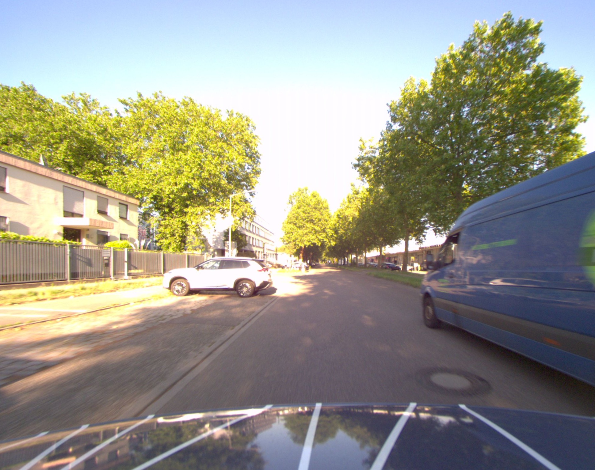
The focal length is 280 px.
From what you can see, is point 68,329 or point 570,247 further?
point 68,329

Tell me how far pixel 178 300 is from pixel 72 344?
6026mm

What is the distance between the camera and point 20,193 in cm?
1815

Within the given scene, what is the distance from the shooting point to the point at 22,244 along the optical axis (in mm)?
12926

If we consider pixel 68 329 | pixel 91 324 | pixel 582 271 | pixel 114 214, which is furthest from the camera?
pixel 114 214

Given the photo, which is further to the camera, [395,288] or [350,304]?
[395,288]

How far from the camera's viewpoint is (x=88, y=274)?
16460 millimetres

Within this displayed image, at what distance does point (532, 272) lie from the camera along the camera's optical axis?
9.67 ft

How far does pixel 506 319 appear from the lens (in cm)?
324

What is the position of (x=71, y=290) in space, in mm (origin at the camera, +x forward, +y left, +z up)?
(13836, 10555, -2680)

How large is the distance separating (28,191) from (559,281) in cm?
2482

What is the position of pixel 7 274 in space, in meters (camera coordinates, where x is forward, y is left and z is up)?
(12.27, 11.72, -1.67)

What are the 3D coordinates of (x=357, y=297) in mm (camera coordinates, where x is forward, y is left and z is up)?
(13928, -3168, -3216)

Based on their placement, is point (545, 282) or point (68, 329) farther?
point (68, 329)

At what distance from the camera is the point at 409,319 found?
27.7 ft

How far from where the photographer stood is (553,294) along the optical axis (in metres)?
2.62

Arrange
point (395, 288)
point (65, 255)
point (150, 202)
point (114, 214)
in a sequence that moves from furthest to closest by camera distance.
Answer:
point (150, 202) → point (114, 214) → point (395, 288) → point (65, 255)

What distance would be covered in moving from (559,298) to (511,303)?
0.69 metres

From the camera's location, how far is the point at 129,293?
13125 millimetres

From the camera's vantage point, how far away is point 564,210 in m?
2.74

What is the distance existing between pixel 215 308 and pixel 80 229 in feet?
59.4

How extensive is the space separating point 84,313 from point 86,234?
56.4ft

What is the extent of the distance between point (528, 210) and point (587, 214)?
82cm
